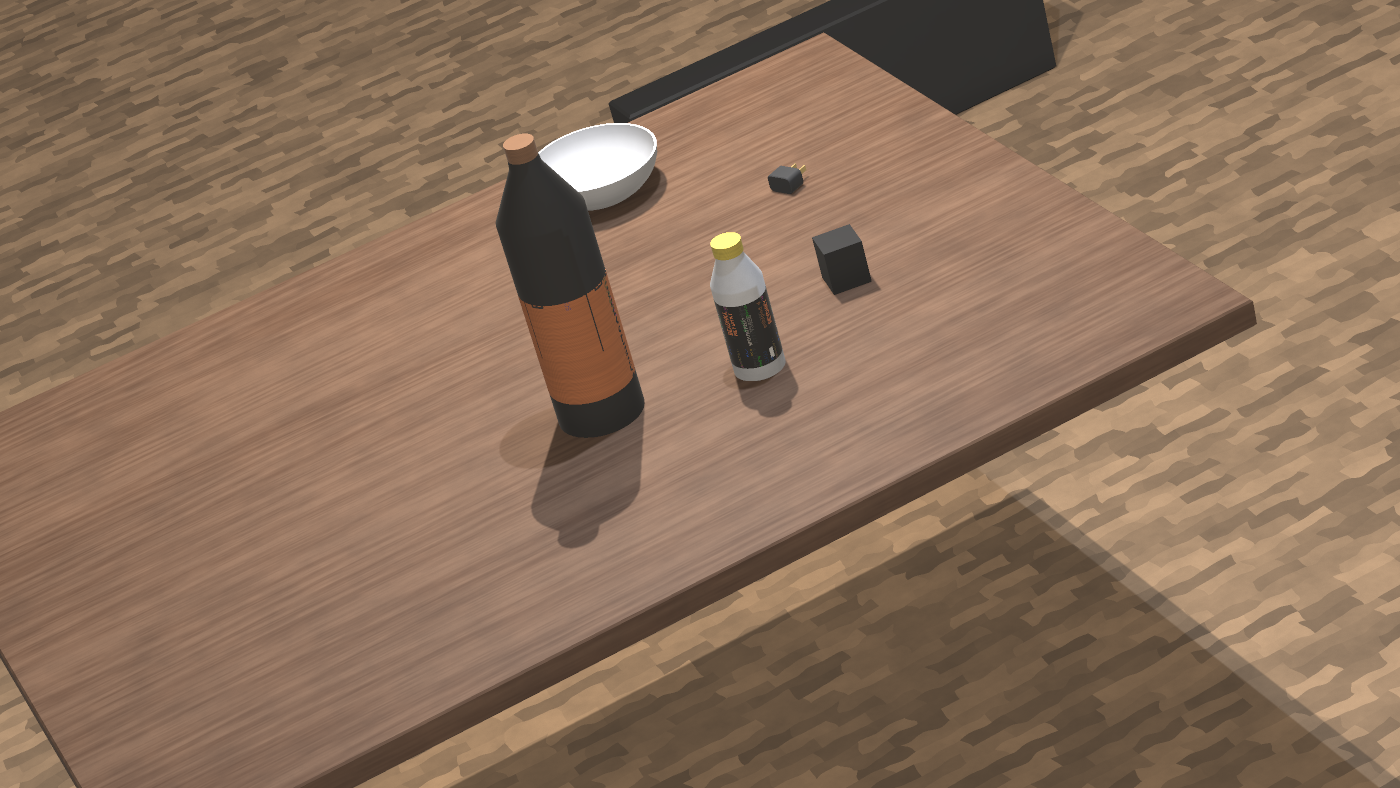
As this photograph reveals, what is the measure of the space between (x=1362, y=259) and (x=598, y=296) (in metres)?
1.694

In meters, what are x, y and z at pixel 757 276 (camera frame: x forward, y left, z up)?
(3.066, -0.056, 0.114)

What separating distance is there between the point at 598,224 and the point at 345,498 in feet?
1.655

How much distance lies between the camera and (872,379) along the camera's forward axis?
3.064 meters

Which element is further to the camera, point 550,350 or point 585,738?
point 585,738

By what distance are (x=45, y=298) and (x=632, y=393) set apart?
7.769 ft

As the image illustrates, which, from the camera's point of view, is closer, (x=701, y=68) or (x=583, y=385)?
(x=583, y=385)

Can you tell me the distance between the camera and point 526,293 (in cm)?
302.2

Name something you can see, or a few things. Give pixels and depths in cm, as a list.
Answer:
- bottle [566,297]: 301.1 cm
- block [841,259]: 319.4 cm

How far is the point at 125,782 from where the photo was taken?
2810 mm

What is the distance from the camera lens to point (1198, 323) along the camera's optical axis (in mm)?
3010

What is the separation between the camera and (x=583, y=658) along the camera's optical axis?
9.285 ft

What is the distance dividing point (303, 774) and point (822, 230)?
0.895 m

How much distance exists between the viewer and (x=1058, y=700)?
3.752 meters

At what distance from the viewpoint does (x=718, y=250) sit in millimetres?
3047

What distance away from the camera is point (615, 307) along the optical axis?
10.054 feet

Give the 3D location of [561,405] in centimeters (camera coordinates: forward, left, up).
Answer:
(309.1, 13.5, -1.1)

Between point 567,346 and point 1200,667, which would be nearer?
point 567,346
